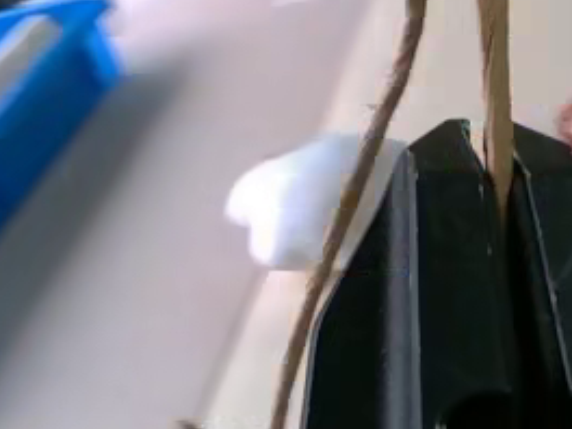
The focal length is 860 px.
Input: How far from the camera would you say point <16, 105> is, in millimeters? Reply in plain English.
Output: Point <16, 105> appears at a camera distance of 484 mm.
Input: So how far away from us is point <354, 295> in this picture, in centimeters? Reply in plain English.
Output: Point <354, 295> is at a depth of 6.9 cm.
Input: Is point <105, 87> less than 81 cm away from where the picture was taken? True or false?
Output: True.
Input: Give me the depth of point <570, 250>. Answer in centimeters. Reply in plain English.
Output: Point <570, 250> is at a depth of 6.7 cm.
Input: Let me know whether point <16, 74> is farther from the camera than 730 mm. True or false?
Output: False.
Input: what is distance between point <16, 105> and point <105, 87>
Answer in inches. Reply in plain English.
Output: The vector from point <16, 105> to point <105, 87> has a length of 3.9 in.
